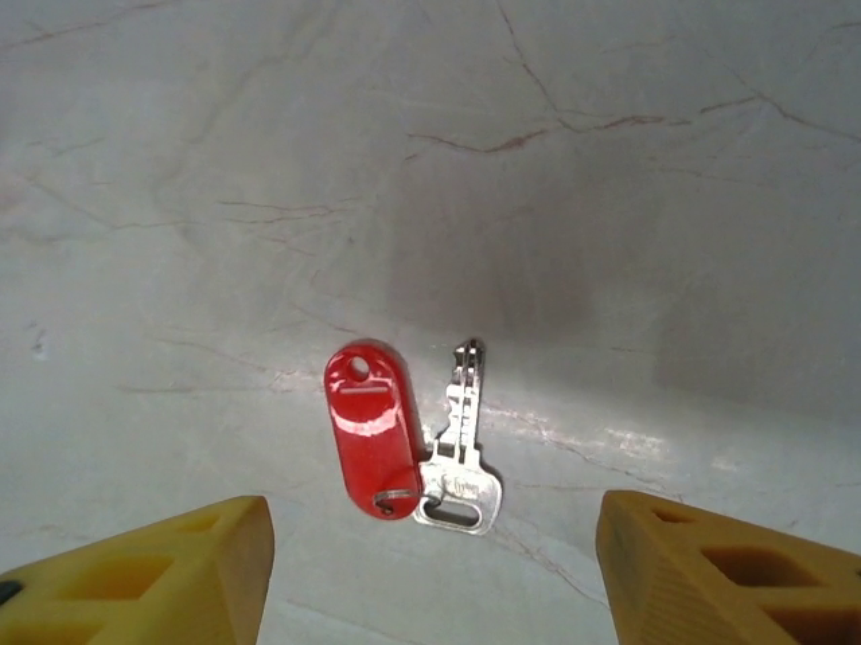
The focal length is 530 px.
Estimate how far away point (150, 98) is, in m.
0.134
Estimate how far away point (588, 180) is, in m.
0.111
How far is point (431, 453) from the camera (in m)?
0.138
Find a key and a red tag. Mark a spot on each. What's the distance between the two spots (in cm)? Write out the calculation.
Key: at (462, 500), depth ~ 13.8 cm
Red tag: at (366, 382), depth ~ 13.5 cm
Difference across the image ~ 4.0 cm
Depth difference = 13.8 - 13.5 = 0.3 cm
Total distance = sqrt(difference across the image**2 + depth difference**2) = sqrt(4.0**2 + 0.3**2) = 4.0 cm
